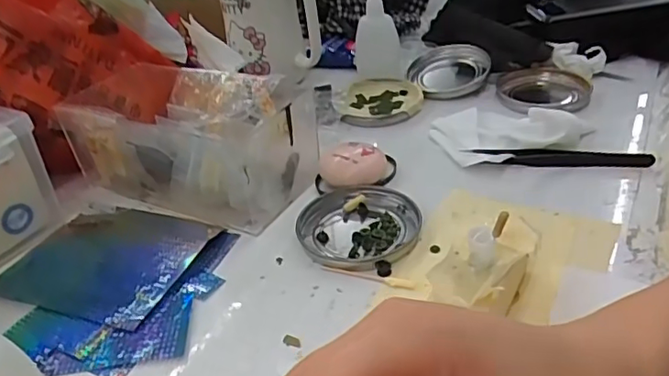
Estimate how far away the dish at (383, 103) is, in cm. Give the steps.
Endpoints: (332, 103), (423, 103)
Actual size ≈ 8.2 cm
Size in the image = 423 - 332 = 91 px
Focal length ≈ 580 px
Depth = focal length × actual size / size in the image = 580 × 8.2 / 91 = 52.3 cm
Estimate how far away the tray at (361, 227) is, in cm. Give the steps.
Endpoints: (295, 227), (421, 227)
Actual size ≈ 8.2 cm
Size in the image = 421 - 295 = 126 px
Depth = focal length × actual size / size in the image = 580 × 8.2 / 126 = 37.7 cm
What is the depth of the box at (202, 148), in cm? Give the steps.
Endpoints: (56, 119), (318, 143)
Actual size ≈ 19.8 cm
Size in the image = √((318 - 56)² + (143 - 119)²) = 263 px
Depth = focal length × actual size / size in the image = 580 × 19.8 / 263 = 43.7 cm
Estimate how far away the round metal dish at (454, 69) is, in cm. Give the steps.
Endpoints: (406, 75), (490, 68)
Actual size ≈ 8.1 cm
Size in the image = √((490 - 406)² + (75 - 68)²) = 84 px
Depth = focal length × actual size / size in the image = 580 × 8.1 / 84 = 55.9 cm
